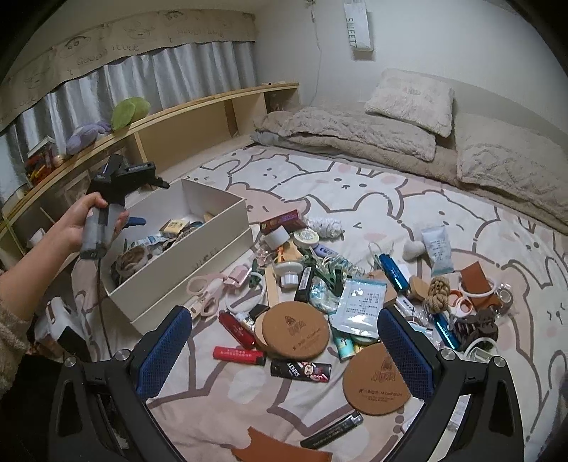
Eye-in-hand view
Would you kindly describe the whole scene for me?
Many small objects are spread out over a patterned sheet on what looks like a bed, with pillows along the far side. On the left, a person's hand holds a dark device over an open white box, near a wooden shelf and a curtained window. Blue and black gripper fingers reach in from the bottom of the view.
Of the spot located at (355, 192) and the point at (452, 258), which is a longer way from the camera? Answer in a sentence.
Between the spot located at (355, 192) and the point at (452, 258), the more distant from the lens is the spot located at (355, 192).
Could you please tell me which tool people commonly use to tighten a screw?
A screwdriver
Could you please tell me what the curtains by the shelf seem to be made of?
Fabric
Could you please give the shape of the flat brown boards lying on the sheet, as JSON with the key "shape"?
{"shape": "round"}
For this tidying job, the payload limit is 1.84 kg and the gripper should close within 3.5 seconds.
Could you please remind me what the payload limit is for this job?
The payload limit is 1.84 kg.
